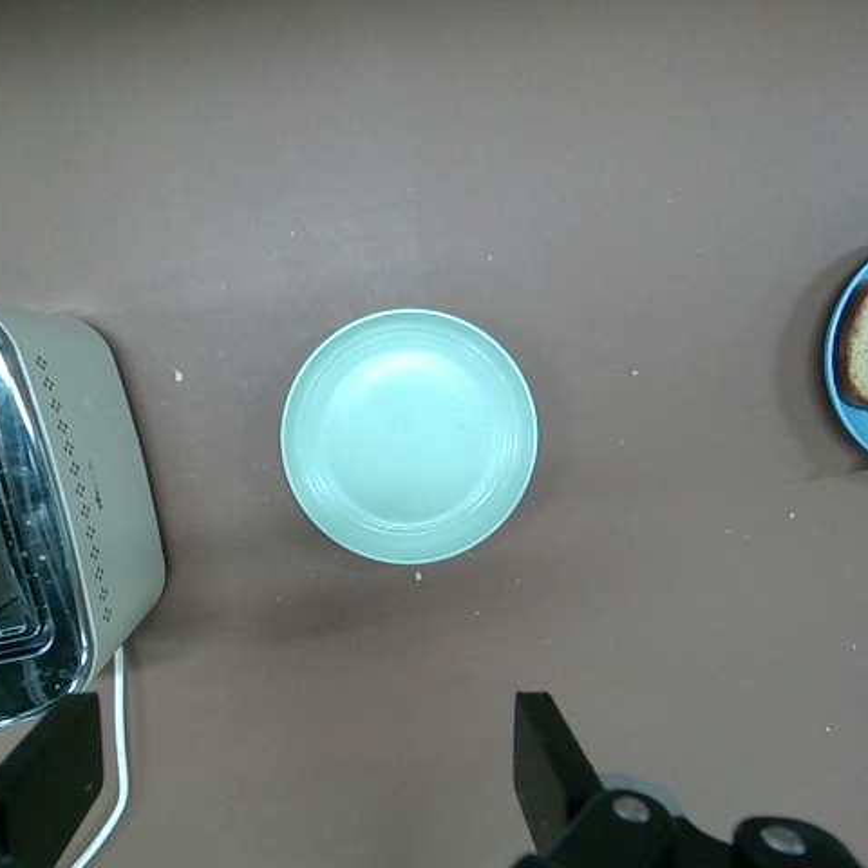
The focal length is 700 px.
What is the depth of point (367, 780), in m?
0.598
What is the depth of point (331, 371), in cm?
54.6
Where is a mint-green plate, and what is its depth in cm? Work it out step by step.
Location: (411, 420)
Opposite edges: (283, 436), (537, 436)
Span in the image = 537 - 283 = 254 px
Actual span: about 19.8 cm
Depth = focal length * actual span / span in the image = 700 * 19.8 / 254 = 54.6 cm
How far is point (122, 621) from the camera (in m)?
0.455
